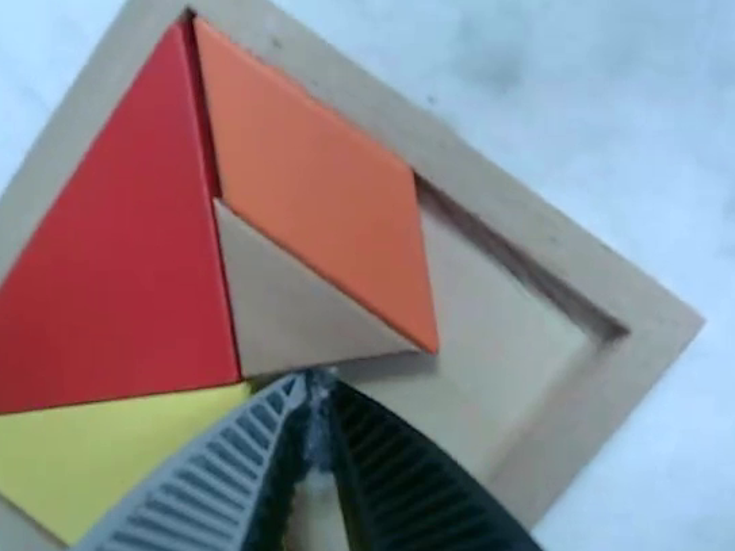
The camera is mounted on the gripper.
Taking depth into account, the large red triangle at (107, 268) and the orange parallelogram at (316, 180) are 4.0 cm apart.
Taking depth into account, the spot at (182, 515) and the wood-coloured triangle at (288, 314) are 3.6 cm apart.
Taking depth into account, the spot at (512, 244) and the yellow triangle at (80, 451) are 8.6 cm apart.
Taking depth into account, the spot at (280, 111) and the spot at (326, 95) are 0.8 cm apart.
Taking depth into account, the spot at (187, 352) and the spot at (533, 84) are 7.7 cm apart.
